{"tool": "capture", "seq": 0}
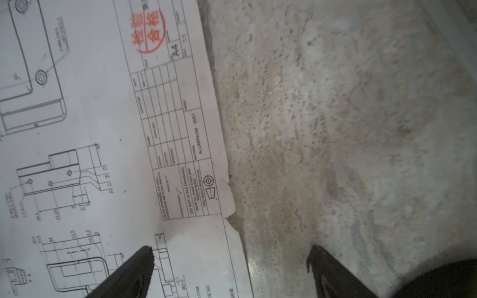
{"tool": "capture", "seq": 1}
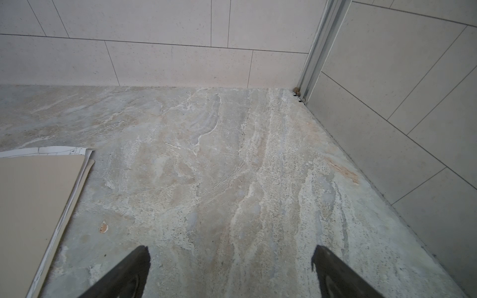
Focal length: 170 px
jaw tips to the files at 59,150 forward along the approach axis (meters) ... 0.152
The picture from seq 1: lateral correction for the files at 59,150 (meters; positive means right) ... -0.233
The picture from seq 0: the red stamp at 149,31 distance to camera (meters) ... 0.096
